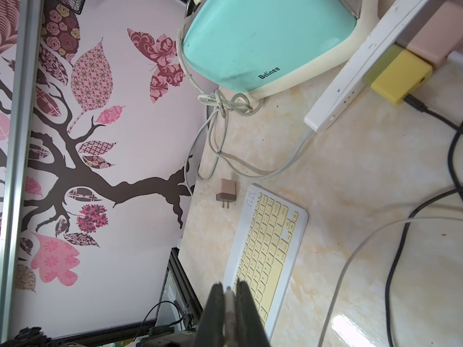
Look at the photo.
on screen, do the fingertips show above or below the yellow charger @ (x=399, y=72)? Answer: Below.
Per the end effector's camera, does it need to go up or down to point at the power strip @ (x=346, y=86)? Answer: Up.
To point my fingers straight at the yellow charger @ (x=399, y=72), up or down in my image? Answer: Up.
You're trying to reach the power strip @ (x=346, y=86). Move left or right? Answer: Right.
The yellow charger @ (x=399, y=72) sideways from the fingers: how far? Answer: 17.9 cm to the right.
